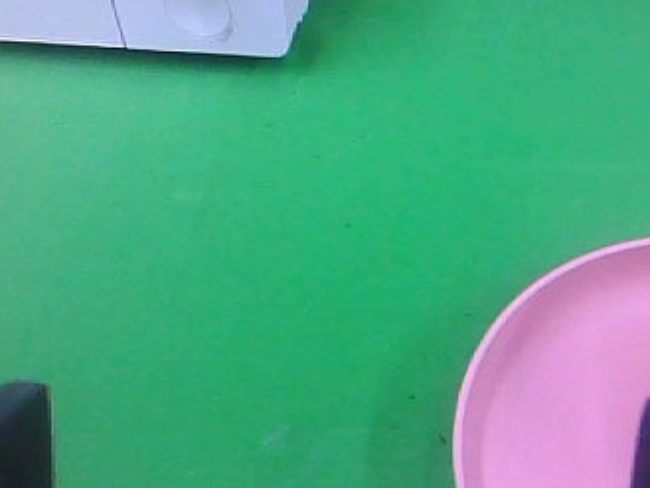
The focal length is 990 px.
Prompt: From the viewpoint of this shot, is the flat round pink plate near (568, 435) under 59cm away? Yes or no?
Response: Yes.

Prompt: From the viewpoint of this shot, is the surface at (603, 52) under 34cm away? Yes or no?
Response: No.

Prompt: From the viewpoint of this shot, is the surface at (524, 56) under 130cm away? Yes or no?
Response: Yes.

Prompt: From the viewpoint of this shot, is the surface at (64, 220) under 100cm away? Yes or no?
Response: Yes.

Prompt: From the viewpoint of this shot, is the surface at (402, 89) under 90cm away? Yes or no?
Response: Yes.

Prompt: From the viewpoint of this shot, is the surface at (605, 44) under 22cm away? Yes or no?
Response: No.

